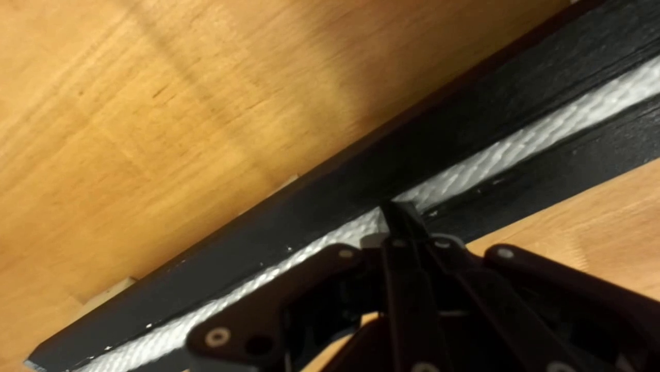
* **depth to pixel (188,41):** 19.5 cm
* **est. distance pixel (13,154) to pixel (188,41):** 15.1 cm
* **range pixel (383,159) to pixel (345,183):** 2.0 cm
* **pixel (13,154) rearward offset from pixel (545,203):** 8.4 cm
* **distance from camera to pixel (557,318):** 10.8 cm
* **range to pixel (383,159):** 15.9 cm
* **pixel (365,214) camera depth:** 17.4 cm
